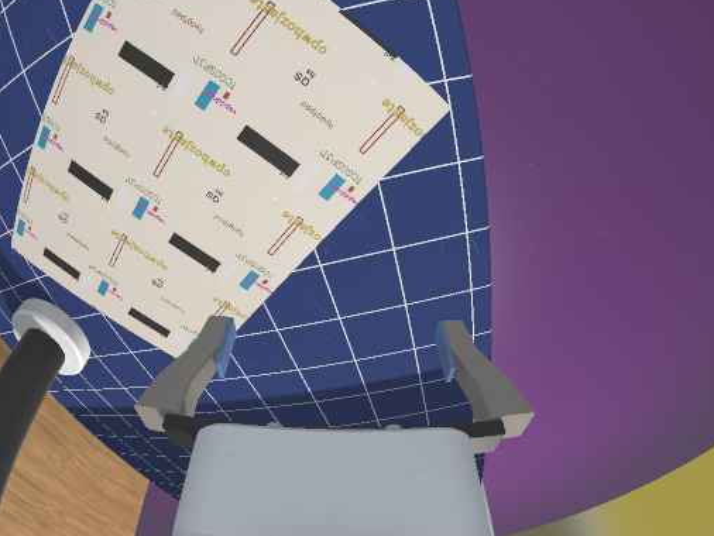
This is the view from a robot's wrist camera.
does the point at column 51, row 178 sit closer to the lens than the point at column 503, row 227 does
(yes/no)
yes
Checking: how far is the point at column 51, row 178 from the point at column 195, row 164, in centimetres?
12.0 centimeters
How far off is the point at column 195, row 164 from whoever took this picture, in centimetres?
21.0 centimeters
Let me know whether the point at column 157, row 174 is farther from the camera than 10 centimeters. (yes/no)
yes
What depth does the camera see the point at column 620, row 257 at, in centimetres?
110.7 centimeters
